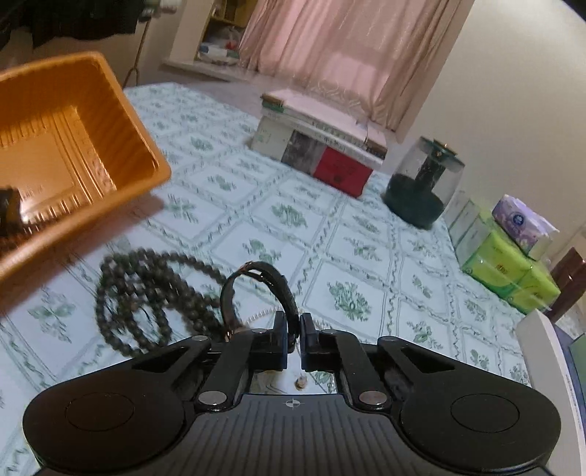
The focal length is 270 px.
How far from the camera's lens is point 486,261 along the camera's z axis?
15.60 inches

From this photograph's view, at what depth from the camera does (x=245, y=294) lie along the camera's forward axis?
227mm

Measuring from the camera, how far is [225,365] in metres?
0.07

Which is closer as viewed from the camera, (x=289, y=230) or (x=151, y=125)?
(x=289, y=230)

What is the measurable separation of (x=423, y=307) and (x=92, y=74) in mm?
485

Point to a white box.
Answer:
(545, 366)

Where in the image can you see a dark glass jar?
(425, 187)

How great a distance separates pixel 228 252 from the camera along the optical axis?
0.26m

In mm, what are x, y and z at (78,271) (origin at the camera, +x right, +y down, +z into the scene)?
(-173, 15, 172)

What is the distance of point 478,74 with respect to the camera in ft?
2.76

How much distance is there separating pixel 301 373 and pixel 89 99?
364 mm

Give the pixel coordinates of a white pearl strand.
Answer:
[263, 315]

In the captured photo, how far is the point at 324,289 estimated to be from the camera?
0.877 feet

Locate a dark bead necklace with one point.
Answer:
(147, 303)

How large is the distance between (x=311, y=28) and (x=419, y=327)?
83.48 inches

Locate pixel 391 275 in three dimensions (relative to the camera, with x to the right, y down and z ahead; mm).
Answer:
(122, 28, 321)

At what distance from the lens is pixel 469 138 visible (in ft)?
3.37

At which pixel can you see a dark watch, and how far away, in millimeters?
(256, 289), 236 millimeters

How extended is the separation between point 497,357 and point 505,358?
0.075ft

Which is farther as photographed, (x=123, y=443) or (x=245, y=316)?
(x=245, y=316)

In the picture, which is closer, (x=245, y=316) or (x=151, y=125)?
(x=245, y=316)

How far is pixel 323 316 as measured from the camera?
0.24m
